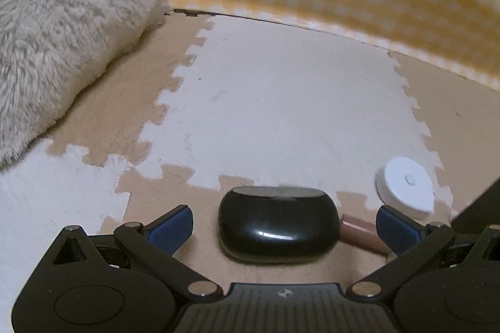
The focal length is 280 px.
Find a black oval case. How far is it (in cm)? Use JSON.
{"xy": [279, 223], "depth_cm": 16.2}
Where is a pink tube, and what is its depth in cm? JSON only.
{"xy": [359, 233], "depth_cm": 18.1}
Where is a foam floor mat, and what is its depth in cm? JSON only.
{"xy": [285, 109], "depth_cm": 27.0}
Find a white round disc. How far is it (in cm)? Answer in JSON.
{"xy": [405, 185], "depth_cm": 21.4}
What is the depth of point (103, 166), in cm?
18.7
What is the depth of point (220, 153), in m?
0.221
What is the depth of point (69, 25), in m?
0.171
